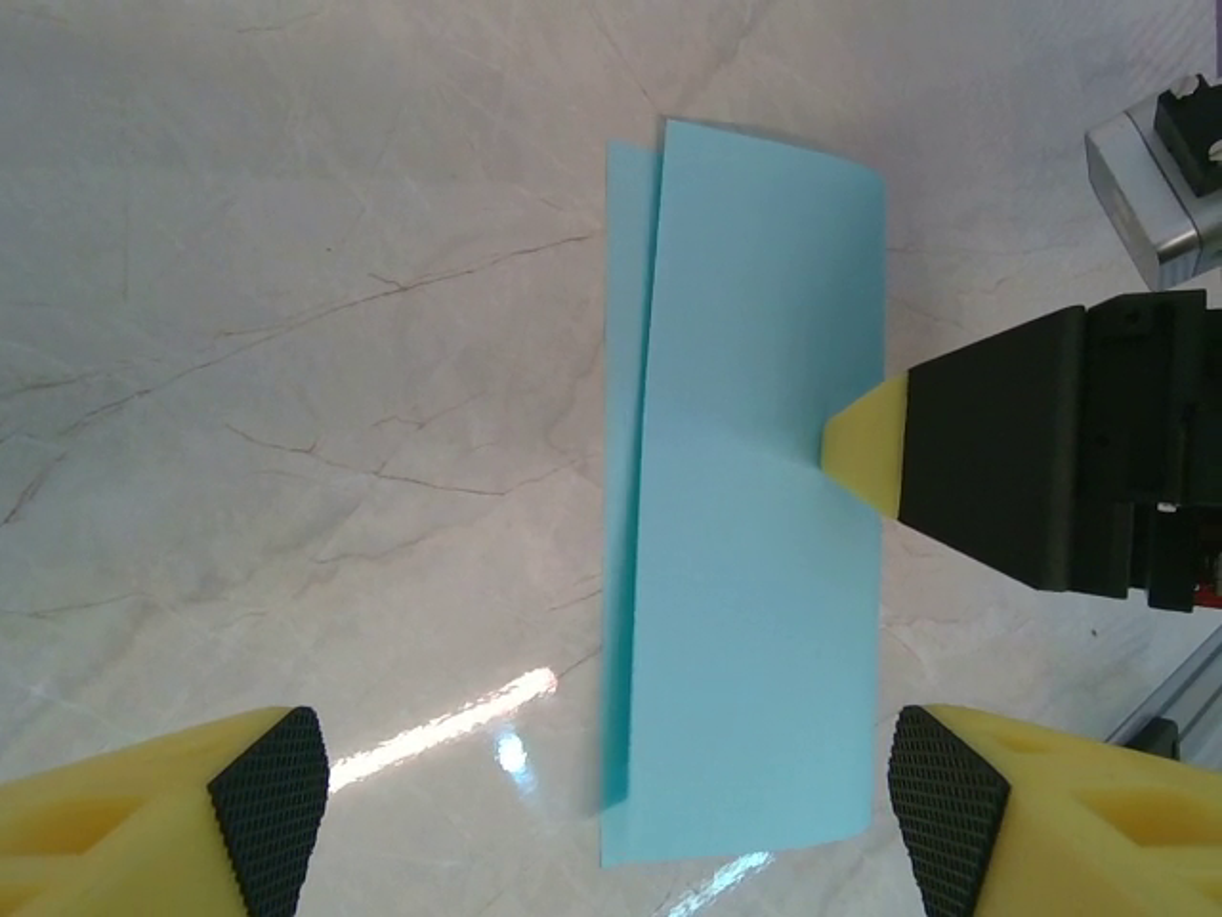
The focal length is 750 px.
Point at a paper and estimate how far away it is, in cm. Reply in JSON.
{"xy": [755, 480], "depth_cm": 22.7}
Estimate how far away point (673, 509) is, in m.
0.21
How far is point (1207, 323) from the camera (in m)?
0.15
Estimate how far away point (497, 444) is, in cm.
17.4
